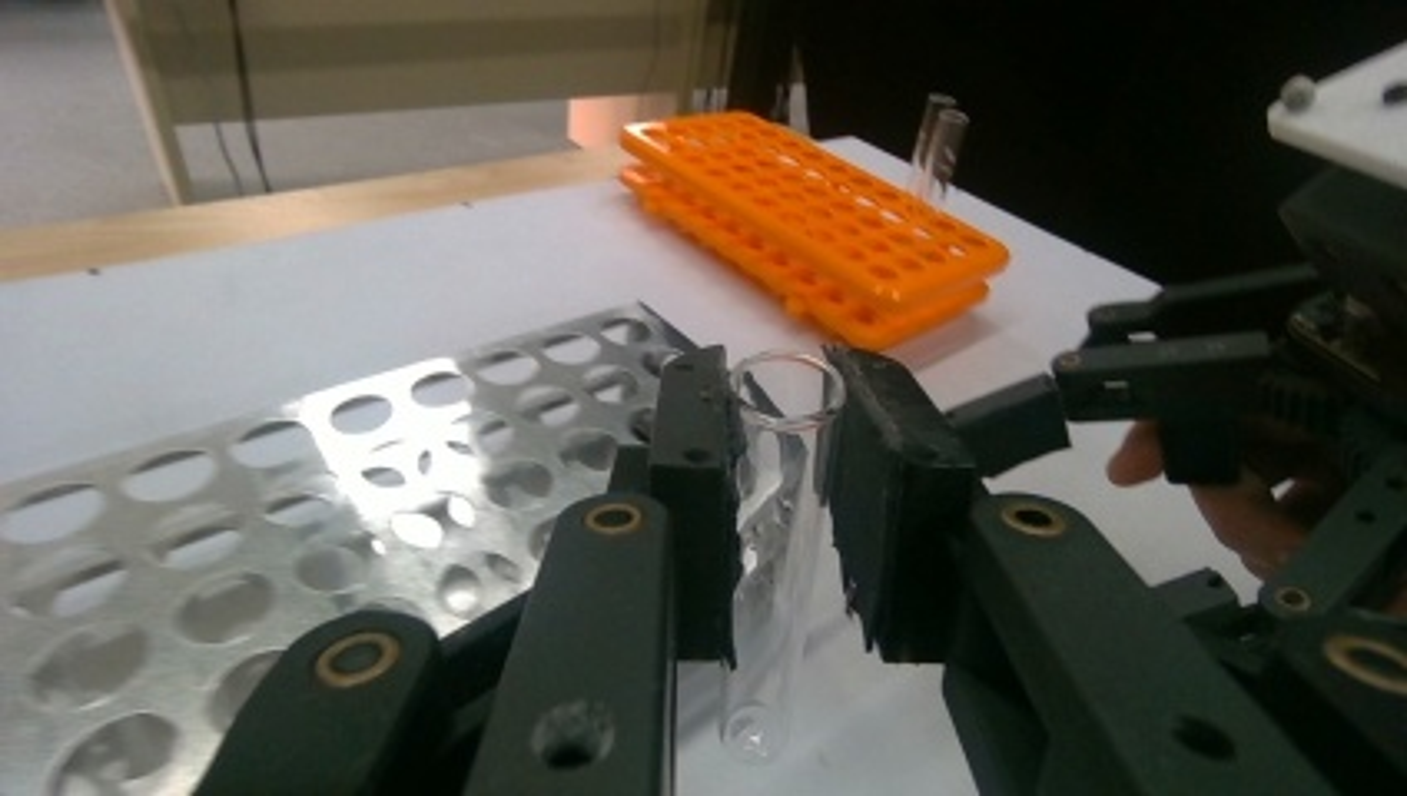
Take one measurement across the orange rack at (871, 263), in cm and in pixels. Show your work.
Real span ≈ 24.7 cm
Opposite edges: (622, 133), (960, 311)
Span in the image = √((960 - 622)² + (311 - 133)²) = 382 px
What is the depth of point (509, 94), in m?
1.547
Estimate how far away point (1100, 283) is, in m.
0.519
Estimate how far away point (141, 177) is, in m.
1.815
